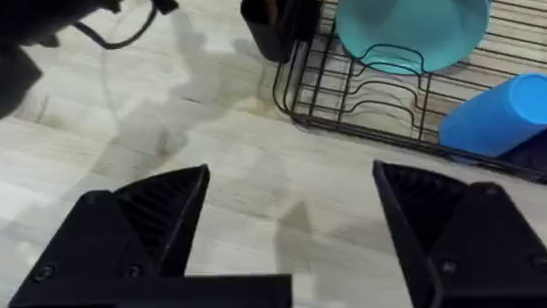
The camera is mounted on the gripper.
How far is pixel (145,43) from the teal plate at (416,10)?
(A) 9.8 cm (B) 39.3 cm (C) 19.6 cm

B

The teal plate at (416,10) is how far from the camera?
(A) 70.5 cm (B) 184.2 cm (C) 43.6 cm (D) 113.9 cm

C

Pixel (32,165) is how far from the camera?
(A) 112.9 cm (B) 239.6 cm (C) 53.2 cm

C

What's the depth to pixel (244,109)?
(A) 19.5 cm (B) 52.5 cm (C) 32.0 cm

B

